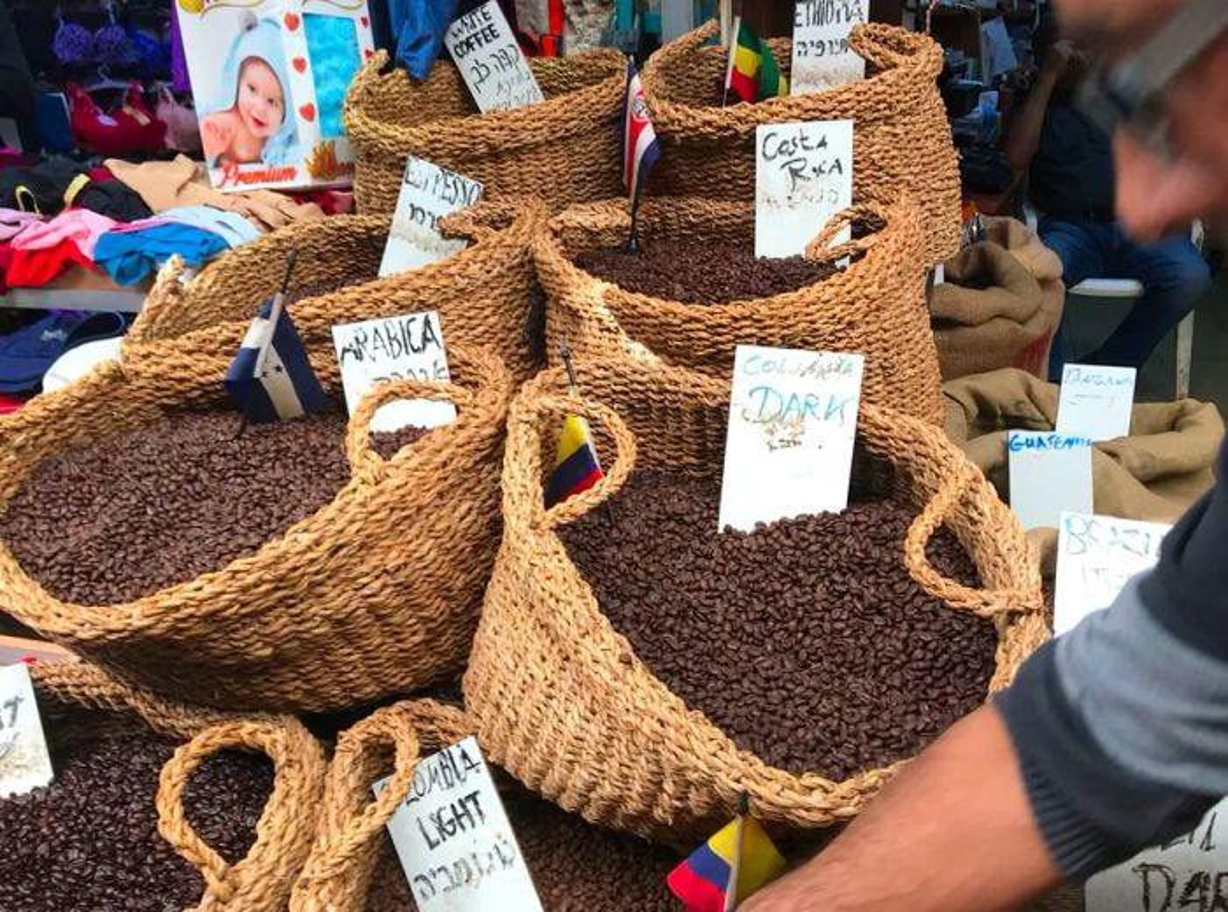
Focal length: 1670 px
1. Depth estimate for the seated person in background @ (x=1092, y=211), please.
Around 4.777 meters.
